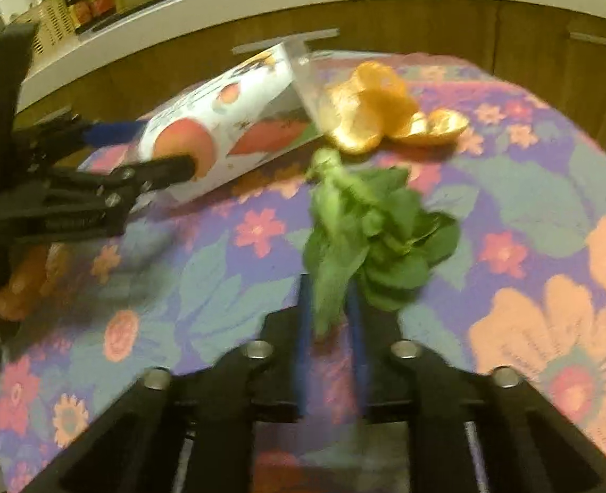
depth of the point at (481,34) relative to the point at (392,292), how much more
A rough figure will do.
173 millimetres

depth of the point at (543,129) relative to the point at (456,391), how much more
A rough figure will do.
128 millimetres

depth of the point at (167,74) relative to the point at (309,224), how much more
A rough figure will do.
209 millimetres

